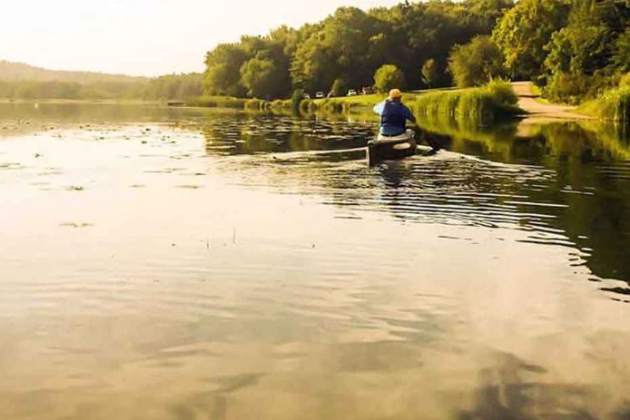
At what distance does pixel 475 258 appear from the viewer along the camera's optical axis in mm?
11892

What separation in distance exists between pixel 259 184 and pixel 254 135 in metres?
24.5

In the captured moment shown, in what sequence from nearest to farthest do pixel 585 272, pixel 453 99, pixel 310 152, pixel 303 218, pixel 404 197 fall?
1. pixel 585 272
2. pixel 303 218
3. pixel 404 197
4. pixel 310 152
5. pixel 453 99

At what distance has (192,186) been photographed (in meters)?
20.8

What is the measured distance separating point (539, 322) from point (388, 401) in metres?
3.10

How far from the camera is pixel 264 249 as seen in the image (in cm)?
1263

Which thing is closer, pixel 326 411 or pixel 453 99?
pixel 326 411

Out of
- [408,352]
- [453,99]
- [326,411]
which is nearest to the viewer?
[326,411]

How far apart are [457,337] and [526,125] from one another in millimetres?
49889

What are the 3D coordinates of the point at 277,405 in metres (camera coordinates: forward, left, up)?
(6.42, 0.35, -1.83)

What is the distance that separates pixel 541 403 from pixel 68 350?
5141mm

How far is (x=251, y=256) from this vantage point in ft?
39.8

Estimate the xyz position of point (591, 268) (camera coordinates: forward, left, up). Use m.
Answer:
(11.36, -4.65, -0.99)

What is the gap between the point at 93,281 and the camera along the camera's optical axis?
10.6m

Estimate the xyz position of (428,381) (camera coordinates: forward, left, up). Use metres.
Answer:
(6.93, -1.16, -1.74)

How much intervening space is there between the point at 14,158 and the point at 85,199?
40.5ft

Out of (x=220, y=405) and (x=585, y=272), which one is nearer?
(x=220, y=405)

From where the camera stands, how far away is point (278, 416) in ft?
20.4

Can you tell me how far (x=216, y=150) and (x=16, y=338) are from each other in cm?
2581

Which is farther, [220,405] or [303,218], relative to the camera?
[303,218]

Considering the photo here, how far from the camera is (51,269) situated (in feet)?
36.9

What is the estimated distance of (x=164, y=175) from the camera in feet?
77.0

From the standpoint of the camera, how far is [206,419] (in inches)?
242
